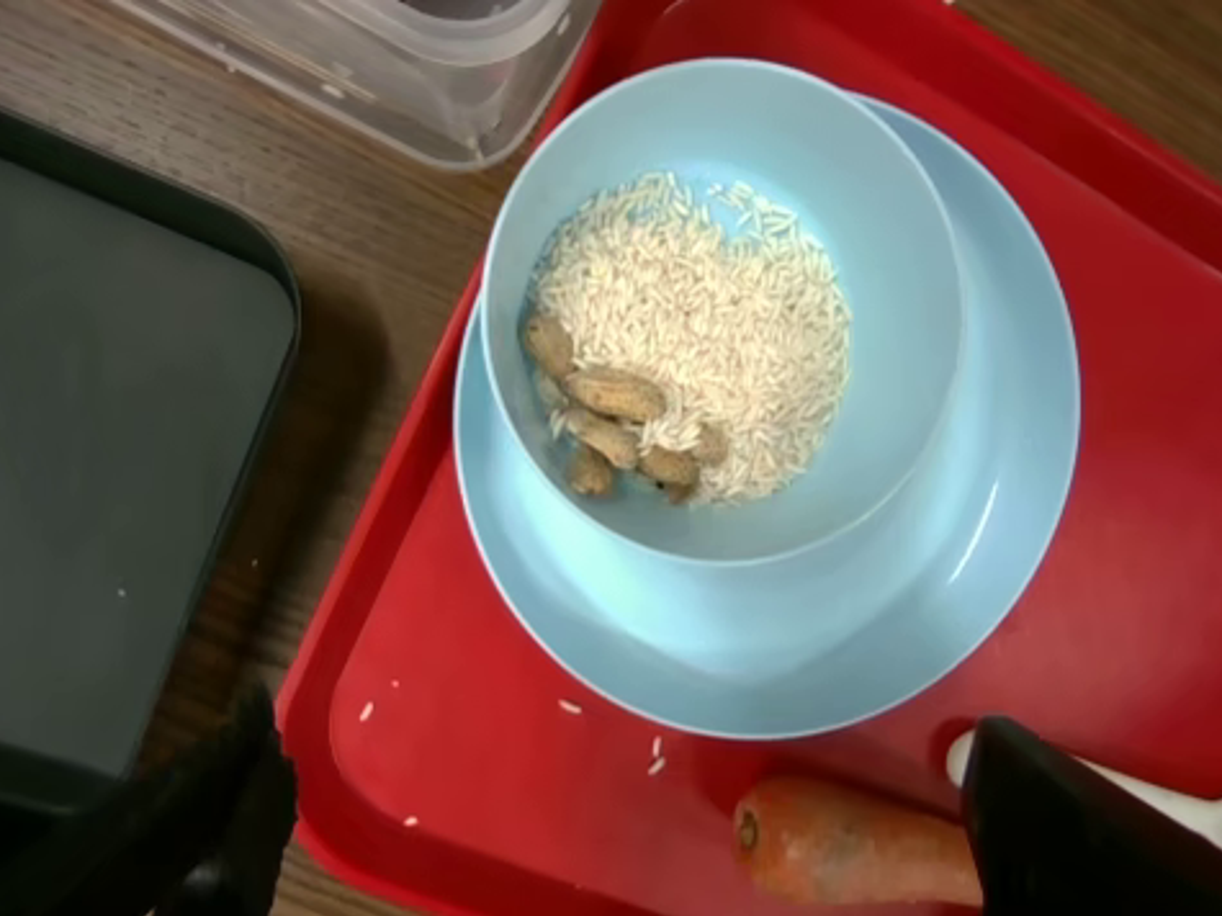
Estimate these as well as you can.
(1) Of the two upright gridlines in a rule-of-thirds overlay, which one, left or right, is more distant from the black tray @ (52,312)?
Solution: Right.
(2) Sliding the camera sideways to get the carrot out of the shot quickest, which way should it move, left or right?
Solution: Left.
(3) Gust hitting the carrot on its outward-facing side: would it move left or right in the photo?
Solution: Left.
